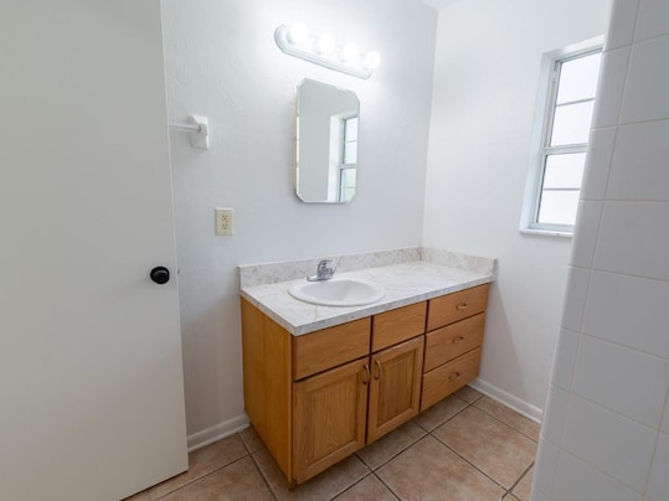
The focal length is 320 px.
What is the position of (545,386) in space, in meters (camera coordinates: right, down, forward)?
(1.18, 0.76, 1.74)

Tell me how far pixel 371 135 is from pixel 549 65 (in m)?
0.97

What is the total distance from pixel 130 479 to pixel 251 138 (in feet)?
5.02

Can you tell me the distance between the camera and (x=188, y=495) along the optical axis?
1.31m

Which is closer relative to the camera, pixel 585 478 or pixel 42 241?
pixel 585 478

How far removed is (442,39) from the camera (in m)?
2.00

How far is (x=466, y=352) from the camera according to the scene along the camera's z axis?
1870 millimetres

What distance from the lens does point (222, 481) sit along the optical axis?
4.52 ft

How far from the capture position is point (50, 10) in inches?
37.2

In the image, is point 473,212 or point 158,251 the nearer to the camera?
point 158,251

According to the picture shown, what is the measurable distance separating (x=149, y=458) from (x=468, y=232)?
6.56 feet

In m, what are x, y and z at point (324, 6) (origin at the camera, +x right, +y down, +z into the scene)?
(-0.05, -1.21, 1.57)

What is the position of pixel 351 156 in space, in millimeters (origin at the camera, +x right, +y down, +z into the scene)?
(100, -528, 1782)

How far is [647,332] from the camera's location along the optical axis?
0.54 meters

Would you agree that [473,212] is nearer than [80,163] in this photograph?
No

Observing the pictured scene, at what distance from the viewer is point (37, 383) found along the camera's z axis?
1074mm

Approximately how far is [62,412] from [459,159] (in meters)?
2.26

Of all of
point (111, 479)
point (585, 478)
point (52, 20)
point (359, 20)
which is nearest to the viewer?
point (585, 478)

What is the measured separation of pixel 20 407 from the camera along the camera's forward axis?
106cm

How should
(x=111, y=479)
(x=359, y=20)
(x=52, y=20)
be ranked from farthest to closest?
(x=359, y=20) → (x=111, y=479) → (x=52, y=20)

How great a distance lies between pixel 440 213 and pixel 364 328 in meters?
1.15

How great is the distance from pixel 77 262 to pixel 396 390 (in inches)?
55.3

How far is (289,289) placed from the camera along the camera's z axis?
1.49 meters
